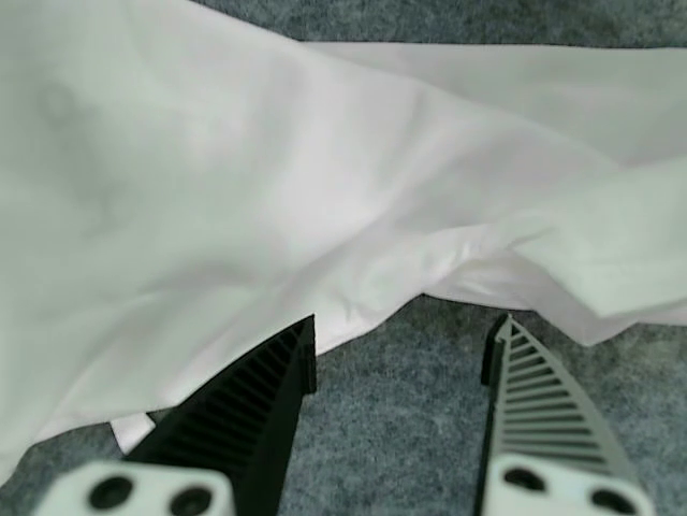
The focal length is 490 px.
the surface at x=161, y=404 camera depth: 15.5 cm
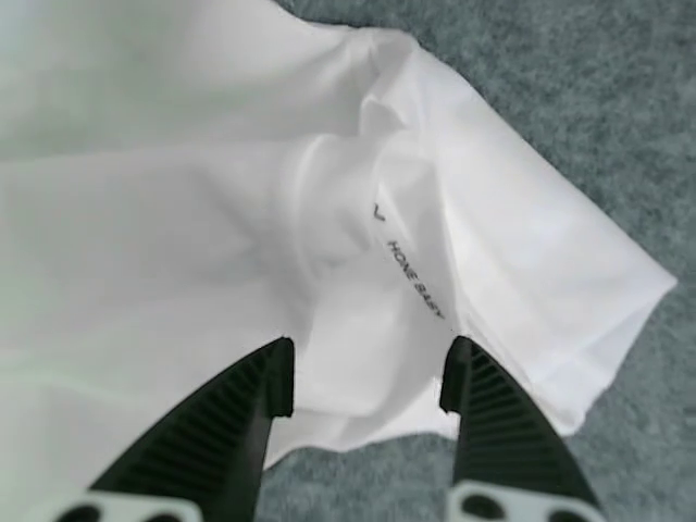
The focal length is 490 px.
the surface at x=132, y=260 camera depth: 15.6 cm
